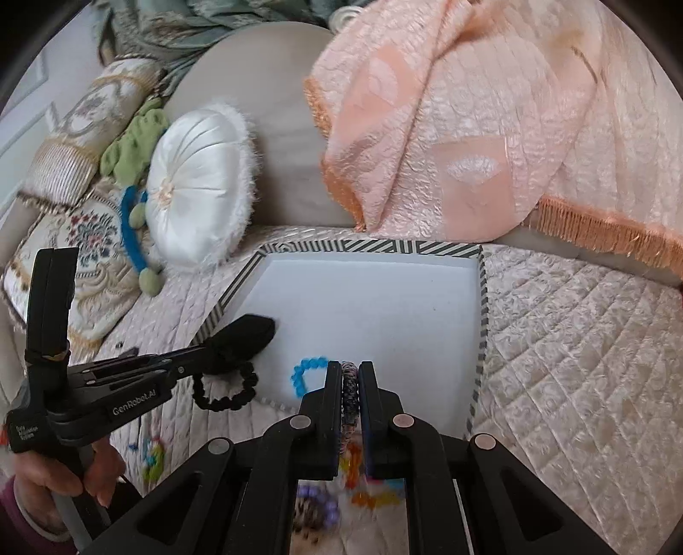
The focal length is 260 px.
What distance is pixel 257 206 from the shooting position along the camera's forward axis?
1.818 feet

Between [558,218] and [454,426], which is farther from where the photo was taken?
[558,218]

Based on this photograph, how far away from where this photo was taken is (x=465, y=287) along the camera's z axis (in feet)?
0.927

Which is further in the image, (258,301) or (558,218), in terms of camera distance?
(258,301)

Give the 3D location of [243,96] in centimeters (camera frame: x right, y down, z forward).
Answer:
(-20.2, -41.6, 38.0)

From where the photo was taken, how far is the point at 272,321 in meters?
0.309

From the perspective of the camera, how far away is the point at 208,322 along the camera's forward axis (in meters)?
0.326

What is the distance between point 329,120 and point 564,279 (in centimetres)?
40.8

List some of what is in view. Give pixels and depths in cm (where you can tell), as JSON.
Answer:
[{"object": "grey-pink braided bracelet", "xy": [349, 393]}, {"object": "blue bead bracelet", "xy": [298, 376]}, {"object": "black pouch", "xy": [252, 335], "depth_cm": 29.6}, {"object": "black coiled hair tie", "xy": [226, 395]}]

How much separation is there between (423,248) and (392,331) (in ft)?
0.371

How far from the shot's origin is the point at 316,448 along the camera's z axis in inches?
2.62

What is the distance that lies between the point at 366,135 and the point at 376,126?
0.065ft

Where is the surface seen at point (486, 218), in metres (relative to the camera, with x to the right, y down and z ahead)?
(0.183, -0.109, 0.291)

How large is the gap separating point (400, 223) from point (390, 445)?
36.0 cm

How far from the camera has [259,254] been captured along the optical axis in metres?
0.406

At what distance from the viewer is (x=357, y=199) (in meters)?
0.404

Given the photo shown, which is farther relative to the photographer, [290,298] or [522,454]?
[290,298]

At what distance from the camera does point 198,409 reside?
0.271 metres
